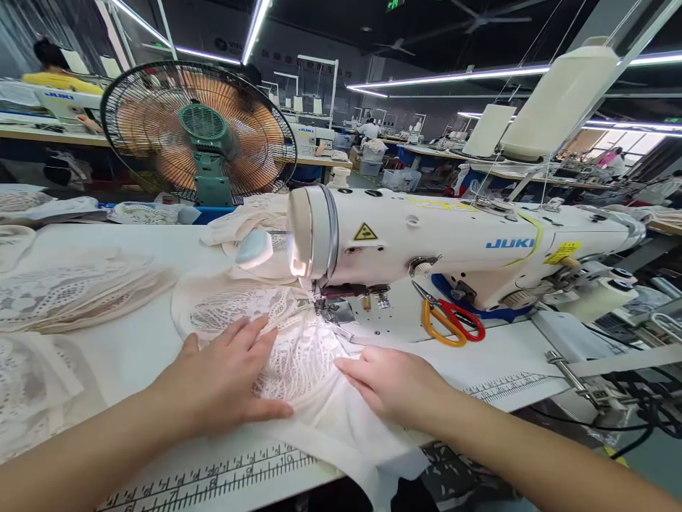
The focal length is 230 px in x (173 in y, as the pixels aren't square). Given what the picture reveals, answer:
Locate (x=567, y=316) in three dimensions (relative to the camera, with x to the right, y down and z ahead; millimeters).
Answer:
(403, 143, 379)

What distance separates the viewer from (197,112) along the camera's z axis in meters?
0.543

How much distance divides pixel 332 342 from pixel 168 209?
595 millimetres

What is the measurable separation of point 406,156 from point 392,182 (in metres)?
0.717

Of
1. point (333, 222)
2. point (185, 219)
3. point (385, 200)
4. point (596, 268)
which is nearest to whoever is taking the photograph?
point (333, 222)

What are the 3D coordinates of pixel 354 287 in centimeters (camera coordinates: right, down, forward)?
(1.6, 4.5, 24.6)

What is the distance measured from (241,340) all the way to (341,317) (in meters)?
0.147

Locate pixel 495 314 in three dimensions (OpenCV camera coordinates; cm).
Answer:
(26.5, 13.2, 37.5)

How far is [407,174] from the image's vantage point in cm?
339.2

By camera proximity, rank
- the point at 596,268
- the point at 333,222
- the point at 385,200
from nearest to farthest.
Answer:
the point at 333,222
the point at 385,200
the point at 596,268

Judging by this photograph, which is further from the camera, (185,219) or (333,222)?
(185,219)

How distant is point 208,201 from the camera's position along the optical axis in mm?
681

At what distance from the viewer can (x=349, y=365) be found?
251 millimetres

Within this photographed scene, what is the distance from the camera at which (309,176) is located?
1986 mm

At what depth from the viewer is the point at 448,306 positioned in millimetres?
392

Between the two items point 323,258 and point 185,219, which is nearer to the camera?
point 323,258

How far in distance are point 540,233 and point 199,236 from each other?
1.832 ft

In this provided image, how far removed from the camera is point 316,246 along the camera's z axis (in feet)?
0.593

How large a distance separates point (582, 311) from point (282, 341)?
1.668ft

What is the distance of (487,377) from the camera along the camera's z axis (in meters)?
0.292

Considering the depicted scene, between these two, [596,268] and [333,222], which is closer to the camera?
[333,222]

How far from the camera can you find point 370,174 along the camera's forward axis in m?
4.211

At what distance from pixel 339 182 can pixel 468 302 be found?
34.1 centimetres
